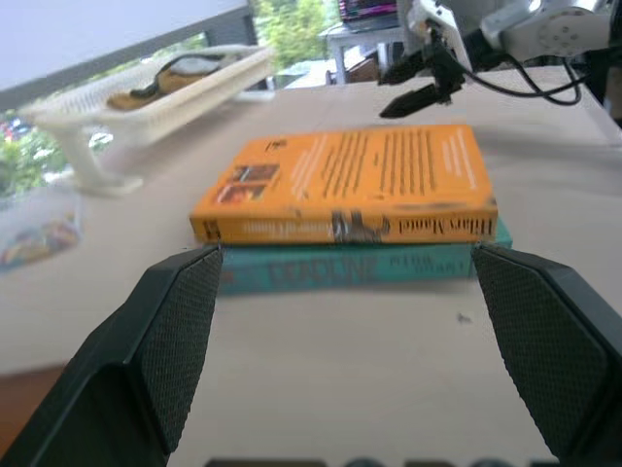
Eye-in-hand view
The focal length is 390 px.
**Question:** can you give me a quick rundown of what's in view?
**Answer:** two books, an orange one on top of a teal one, sit on a pale table between two dark gripper fingers. a white basket with some things in it is off to the left, and part of a robot arm with a dark gripper and cables is at the upper right. there's greenery in the background.

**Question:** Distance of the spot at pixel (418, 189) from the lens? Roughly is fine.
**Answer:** Approximately 29 cm.

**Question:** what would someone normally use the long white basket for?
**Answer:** it's normally used for holding and organizing small items.

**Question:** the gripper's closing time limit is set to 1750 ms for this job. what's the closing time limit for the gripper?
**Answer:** it's set to 1750 ms.

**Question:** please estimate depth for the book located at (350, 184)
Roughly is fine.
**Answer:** Approximately 31 cm.

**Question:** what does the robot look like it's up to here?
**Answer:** picking up or stacking books

